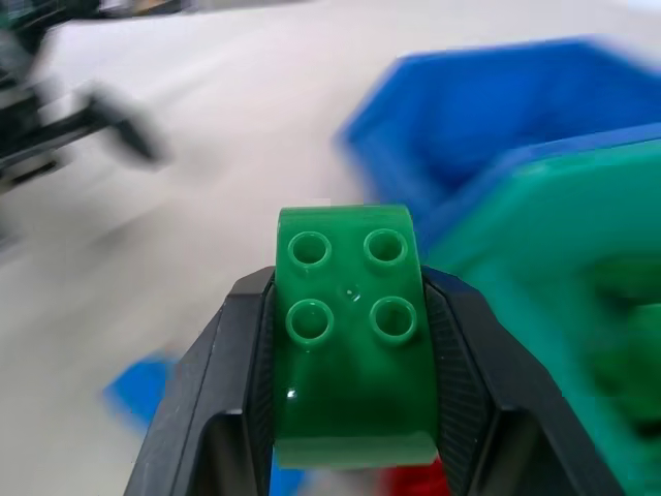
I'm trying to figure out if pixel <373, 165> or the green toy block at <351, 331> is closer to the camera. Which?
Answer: The green toy block at <351, 331>.
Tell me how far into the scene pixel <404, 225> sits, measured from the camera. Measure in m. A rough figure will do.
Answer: 0.09 m.
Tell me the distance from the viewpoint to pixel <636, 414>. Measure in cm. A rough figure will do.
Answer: 17 cm.
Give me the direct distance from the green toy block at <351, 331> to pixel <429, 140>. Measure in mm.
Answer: 237 mm.
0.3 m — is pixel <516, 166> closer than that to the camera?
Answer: Yes.
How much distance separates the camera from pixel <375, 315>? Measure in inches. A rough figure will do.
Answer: 3 in.
